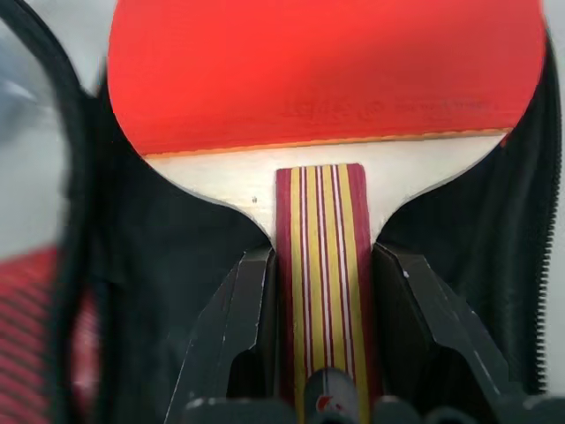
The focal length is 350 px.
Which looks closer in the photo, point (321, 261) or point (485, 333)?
point (485, 333)

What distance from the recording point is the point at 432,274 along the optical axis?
0.07 meters

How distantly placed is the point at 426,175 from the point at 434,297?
0.04m

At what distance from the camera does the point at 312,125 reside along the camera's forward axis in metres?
0.10

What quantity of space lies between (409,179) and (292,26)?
0.06 meters

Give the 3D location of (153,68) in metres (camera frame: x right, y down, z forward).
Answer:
(-0.039, -0.045, 0.108)

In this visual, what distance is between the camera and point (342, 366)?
0.249 ft

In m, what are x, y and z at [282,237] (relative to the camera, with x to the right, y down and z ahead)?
(0.001, 0.006, 0.089)

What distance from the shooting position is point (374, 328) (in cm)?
8.0

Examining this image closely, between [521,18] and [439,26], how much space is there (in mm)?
24

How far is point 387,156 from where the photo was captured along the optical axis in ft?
0.32

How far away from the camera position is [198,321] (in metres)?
0.06

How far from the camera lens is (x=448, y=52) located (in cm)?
10.1

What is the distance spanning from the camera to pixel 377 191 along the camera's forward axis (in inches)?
3.68

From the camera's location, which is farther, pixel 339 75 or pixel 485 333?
pixel 339 75

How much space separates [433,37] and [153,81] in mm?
85

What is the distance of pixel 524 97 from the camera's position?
9.8cm

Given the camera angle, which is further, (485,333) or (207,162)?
(207,162)

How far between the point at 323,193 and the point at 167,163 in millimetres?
48

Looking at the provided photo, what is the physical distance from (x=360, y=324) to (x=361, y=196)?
1.26 inches

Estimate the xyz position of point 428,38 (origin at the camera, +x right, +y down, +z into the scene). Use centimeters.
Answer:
(4.4, -5.1, 10.2)
